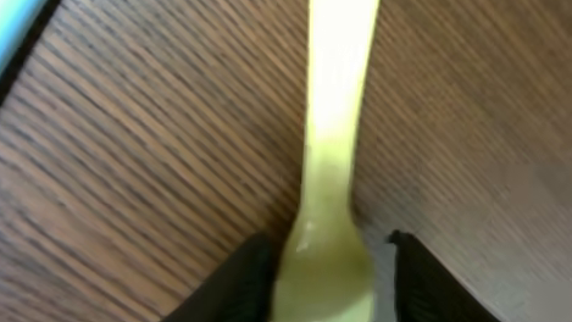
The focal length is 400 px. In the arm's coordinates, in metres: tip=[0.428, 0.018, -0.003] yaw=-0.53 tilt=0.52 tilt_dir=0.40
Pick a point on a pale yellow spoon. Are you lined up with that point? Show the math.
Pale yellow spoon: at (323, 293)
Going straight down, the gripper lands at: (327, 247)
Gap right in the image ≈ -0.001 m
Gap up in the image ≈ -0.011 m
Image right, in the arm's axes = (cos(yaw), sin(yaw)) = (cos(-0.53), sin(-0.53)) = (0.863, -0.506)
Image up, in the arm's axes = (-sin(yaw), cos(yaw)) = (0.506, 0.863)
Move = gap right * image right + gap up * image up = -0.001 * (0.863, -0.506) + (-0.011) * (0.506, 0.863) = (-0.006, -0.009) m
Target = tip + move = (0.428, 0.018) + (-0.006, -0.009) = (0.422, 0.009) m
Distance to move = sqrt((-0.006)^2 + (-0.009)^2) = 0.011 m
Lined up (within 0.02 m)? 0.011 < 0.02, so yes
